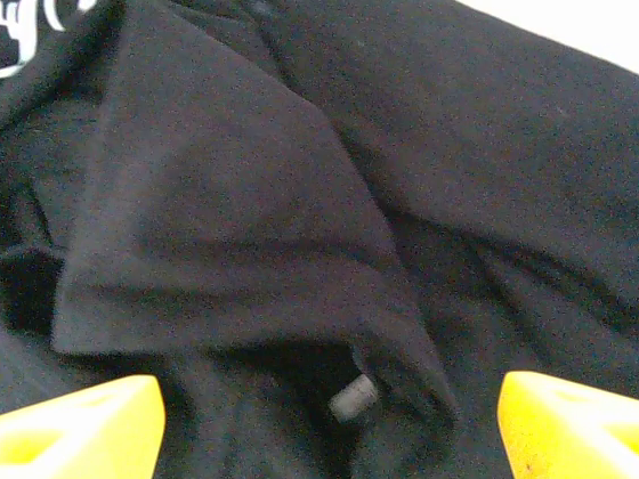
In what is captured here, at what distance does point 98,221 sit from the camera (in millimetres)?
134

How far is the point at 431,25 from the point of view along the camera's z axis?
0.195 meters

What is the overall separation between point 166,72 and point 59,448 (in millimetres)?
115

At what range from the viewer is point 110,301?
12.7 centimetres

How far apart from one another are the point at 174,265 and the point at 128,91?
0.058m

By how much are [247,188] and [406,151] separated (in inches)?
3.16

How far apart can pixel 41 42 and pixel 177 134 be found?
9.2 centimetres

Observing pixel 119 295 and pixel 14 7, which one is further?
pixel 14 7

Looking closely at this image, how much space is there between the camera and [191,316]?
5.25 inches

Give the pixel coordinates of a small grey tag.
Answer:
(353, 397)

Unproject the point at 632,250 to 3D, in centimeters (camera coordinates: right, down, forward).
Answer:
(11.7, 0.4, 16.6)

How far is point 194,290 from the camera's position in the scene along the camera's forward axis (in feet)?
0.439

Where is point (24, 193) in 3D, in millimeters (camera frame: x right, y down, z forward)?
(-135, -21, 204)

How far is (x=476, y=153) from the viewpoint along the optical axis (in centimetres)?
18.4

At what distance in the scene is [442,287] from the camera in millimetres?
179

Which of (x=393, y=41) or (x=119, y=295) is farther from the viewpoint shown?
(x=393, y=41)

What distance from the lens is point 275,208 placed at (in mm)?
148

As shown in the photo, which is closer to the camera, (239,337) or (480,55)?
(239,337)
